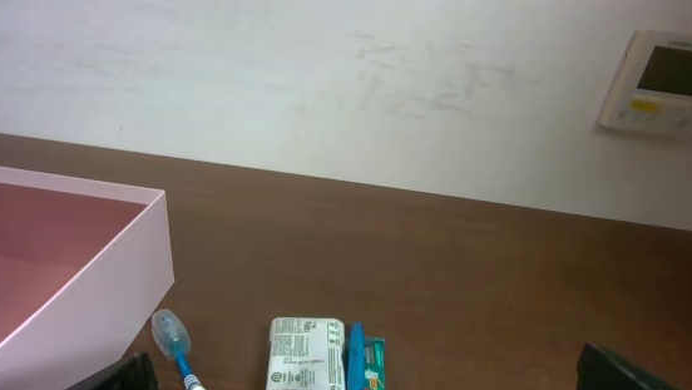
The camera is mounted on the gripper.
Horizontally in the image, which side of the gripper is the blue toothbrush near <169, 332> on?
left

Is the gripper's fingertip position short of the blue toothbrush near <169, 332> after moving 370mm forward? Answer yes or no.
no

